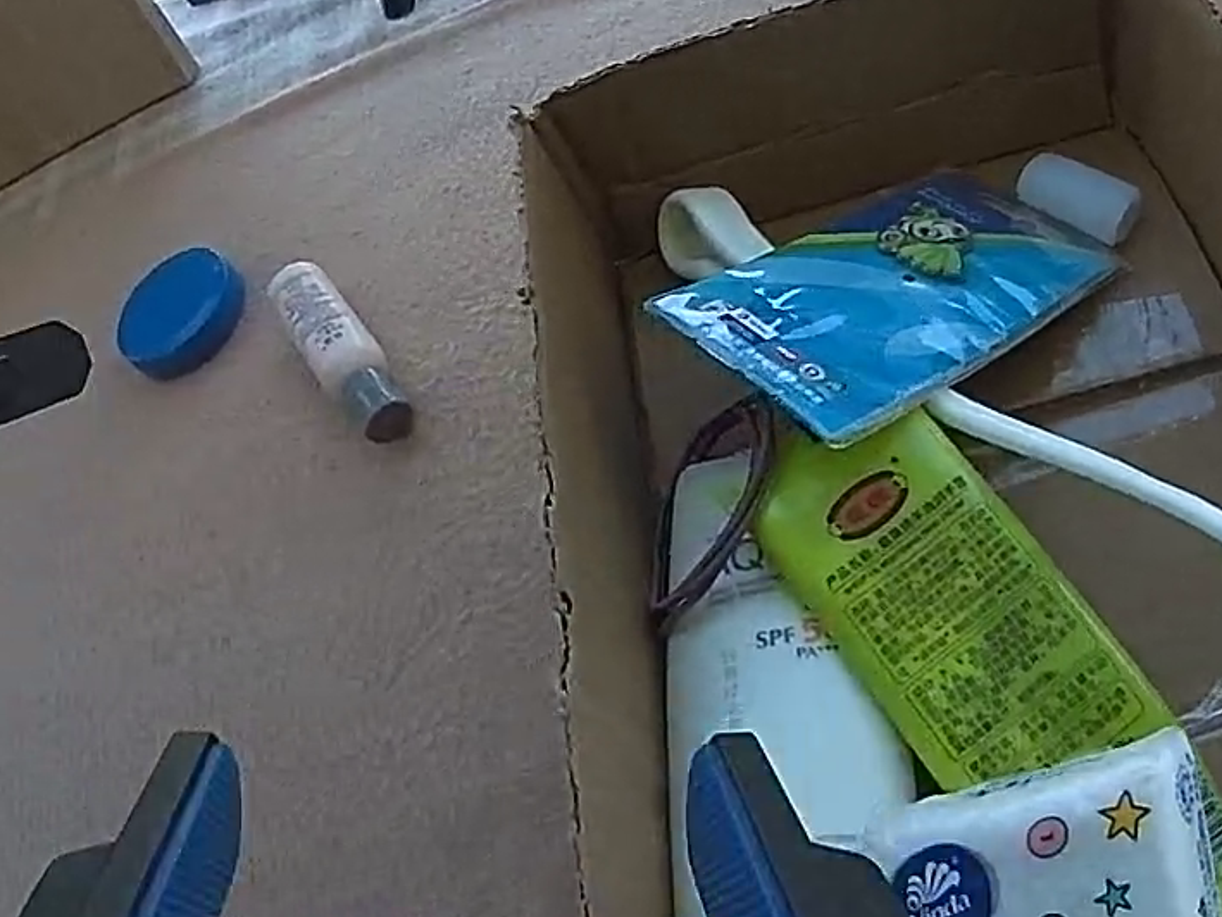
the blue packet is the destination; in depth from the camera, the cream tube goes closer
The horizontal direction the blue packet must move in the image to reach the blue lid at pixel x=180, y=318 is left.
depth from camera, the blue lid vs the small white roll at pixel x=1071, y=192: farther
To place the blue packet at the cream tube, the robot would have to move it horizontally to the left in the image.
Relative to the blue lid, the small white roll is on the right in the image.
